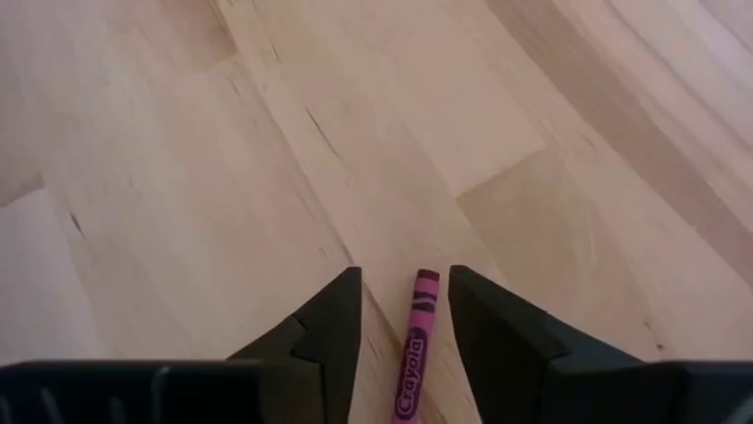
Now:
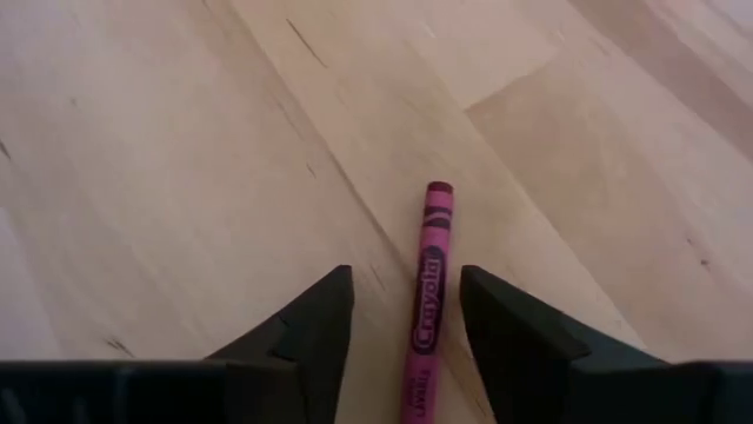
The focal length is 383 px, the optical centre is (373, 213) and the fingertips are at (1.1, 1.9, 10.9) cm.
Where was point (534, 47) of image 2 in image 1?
[522, 137]
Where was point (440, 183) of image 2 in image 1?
[428, 271]
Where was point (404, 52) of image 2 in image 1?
[405, 141]
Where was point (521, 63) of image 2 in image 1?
[510, 154]
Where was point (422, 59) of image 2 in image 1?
[422, 150]
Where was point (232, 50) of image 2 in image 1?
[262, 140]
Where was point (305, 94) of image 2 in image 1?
[320, 182]
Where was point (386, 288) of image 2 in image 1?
[378, 355]
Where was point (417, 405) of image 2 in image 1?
out of view
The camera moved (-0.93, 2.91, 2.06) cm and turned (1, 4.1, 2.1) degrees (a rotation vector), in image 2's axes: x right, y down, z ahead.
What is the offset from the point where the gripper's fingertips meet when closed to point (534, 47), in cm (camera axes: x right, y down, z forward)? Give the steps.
Same point in image 1: (522, 137)
Lens distortion: small
Without the rotation = (522, 137) rotated by (-1, -4.1, -2.1) degrees = (488, 141)
Disparity in y = 141 − 47 = 94 px
Pixels from centre = 141 − 213 = -72 px
Depth = (focal length × move down − pixels from centre × move ahead) / disparity = (383 × 2.91 − (-72) × 2.06) / 94 = (1114.53 − (-148.32)) / 94 = 1262.85 / 94 = 13.4 cm
Right of the camera = (x − centre x) × depth / focal length = (534 − 373) × 13.4 / 383 = 5.6 cm
Down from the camera = (y − centre y) × depth / focal length = (47 − 213) × 13.4 / 383 = -5.8 cm
Offset = (right, down, depth) − fingertips = (5.6, -5.8, 13.4) − (1.1, 1.9, 10.9) = (4.5, -7.7, 2.5) cm
Between the fingers? no
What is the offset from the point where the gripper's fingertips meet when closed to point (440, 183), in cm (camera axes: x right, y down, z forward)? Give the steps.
Same point in image 1: (428, 271)
Lens distortion: small
Without the rotation = (428, 271) rotated by (-1, -4.1, -2.1) degrees = (403, 276)
Disparity in y = 276 − 183 = 93 px
Pixels from centre = 276 − 213 = 63 px
Depth = (focal length × move down − pixels from centre × move ahead) / disparity = (383 × 2.91 − 63 × 2.06) / 93 = (1114.53 − 129.78) / 93 = 984.75 / 93 = 10.6 cm
Right of the camera = (x − centre x) × depth / focal length = (440 − 373) × 10.6 / 383 = 1.9 cm
Down from the camera = (y − centre y) × depth / focal length = (183 − 213) × 10.6 / 383 = -0.8 cm
Offset = (right, down, depth) − fingertips = (1.9, -0.8, 10.6) − (1.1, 1.9, 10.9) = (0.8, -2.7, -0.3) cm
Between the fingers? no
